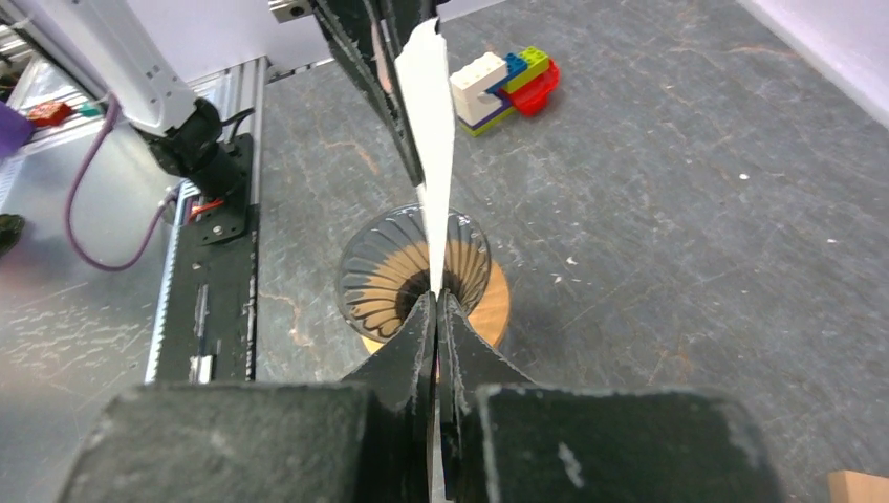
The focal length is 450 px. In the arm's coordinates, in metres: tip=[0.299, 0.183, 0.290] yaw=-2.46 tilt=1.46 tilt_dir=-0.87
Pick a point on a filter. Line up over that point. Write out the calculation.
Filter: pixel (432, 126)
Where the gripper would land: (509, 449)
Error right in the picture ~ 0.005 m (measured in the arm's xy plane; from this camera angle, the point appears left of the landing spot)
Error up in the picture ~ 0.046 m
Picture right, in the arm's axes = (cos(yaw), sin(yaw)) = (cos(-2.46), sin(-2.46)) = (-0.777, -0.630)
Picture up, in the arm's axes = (-sin(yaw), cos(yaw)) = (0.630, -0.777)
Move = error right * picture right + error up * picture up = 0.005 * (-0.777, -0.630) + 0.046 * (0.630, -0.777) = (0.025, -0.039) m
New position = tip + move = (0.299, 0.183) + (0.025, -0.039) = (0.324, 0.144) m
Length of the move = sqrt(0.025**2 + (-0.039)**2) = 0.046 m
Lined up before the move (within 0.02 m)? 0.046 >= 0.02, so no
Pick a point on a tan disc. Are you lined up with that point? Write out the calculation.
Tan disc: pixel (493, 305)
Where the gripper would land: (509, 449)
Error right in the picture ~ 0.003 m
Error up in the picture ~ 0.084 m
Picture right, in the arm's axes = (cos(yaw), sin(yaw)) = (cos(-2.46), sin(-2.46)) = (-0.777, -0.630)
Picture up, in the arm's axes = (-sin(yaw), cos(yaw)) = (0.630, -0.777)
Move = error right * picture right + error up * picture up = 0.003 * (-0.777, -0.630) + 0.084 * (0.630, -0.777) = (0.051, -0.067) m
New position = tip + move = (0.299, 0.183) + (0.051, -0.067) = (0.350, 0.116) m
Length of the move = sqrt(0.051**2 + (-0.067)**2) = 0.084 m
Lined up (within 0.02 m)? 0.084 >= 0.02, so no
